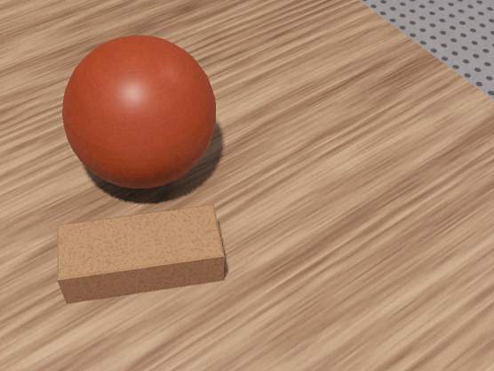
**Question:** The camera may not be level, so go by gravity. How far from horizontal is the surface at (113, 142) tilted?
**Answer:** 64 degrees

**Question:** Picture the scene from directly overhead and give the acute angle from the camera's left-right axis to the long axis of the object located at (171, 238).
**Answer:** 11 degrees

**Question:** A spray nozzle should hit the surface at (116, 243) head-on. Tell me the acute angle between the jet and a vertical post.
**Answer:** 0 degrees

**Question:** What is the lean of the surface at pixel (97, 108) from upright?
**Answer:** 40 degrees

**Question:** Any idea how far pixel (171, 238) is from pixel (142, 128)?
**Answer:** 2 inches

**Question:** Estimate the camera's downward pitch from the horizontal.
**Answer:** 53 degrees

